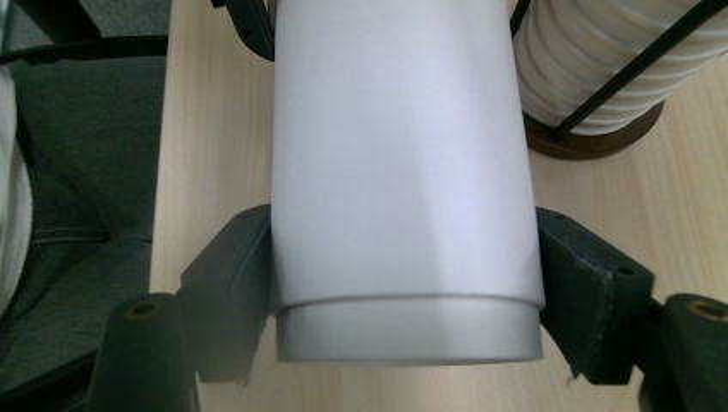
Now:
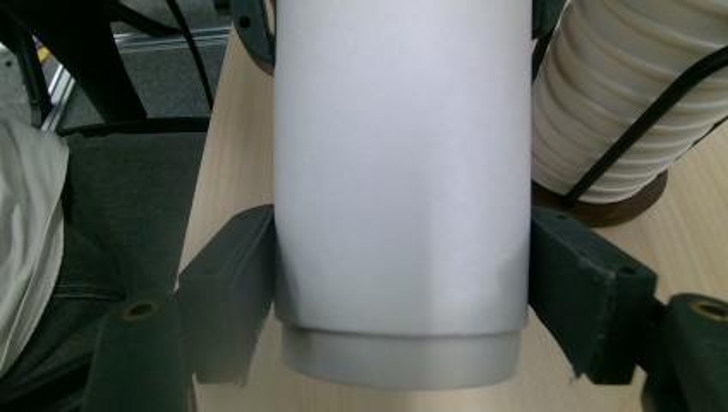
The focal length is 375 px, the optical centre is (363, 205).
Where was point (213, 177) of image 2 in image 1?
[179, 115]
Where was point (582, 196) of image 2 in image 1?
[574, 129]
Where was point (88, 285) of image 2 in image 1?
[67, 229]
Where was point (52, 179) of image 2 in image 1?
[2, 119]
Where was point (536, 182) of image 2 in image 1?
[526, 113]
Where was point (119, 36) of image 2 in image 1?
out of view
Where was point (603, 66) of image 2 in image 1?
out of view
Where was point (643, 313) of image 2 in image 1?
on the gripper
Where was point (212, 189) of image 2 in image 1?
[179, 129]
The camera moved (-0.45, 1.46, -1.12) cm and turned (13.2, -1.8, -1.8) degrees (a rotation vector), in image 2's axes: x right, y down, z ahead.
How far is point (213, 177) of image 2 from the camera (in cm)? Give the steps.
Same point in image 1: (179, 115)
Lens distortion: small
Corrected for the turn = (179, 115) rotated by (-13.2, 1.8, 1.8) degrees = (200, 198)
Disparity in y = 198 - 177 = 21 px
Pixels from centre = 198 - 205 = -7 px
Depth = (focal length * move down - pixels from centre * move ahead) / disparity = (375 * 1.46 - (-7) * (-1.12)) / 21 = (547.5 - 7.84) / 21 = 539.66 / 21 = 25.7 cm
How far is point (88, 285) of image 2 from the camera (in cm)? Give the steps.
Same point in image 1: (67, 229)
Lens distortion: small
Corrected for the turn = (67, 229) rotated by (-13.2, 1.8, 1.8) degrees = (73, 307)
Disparity in y = 307 - 285 = 22 px
Pixels from centre = 307 - 205 = 102 px
Depth = (focal length * move down - pixels from centre * move ahead) / disparity = (375 * 1.46 - 102 * (-1.12)) / 22 = (547.5 - (-114.24)) / 22 = 661.74 / 22 = 30.1 cm
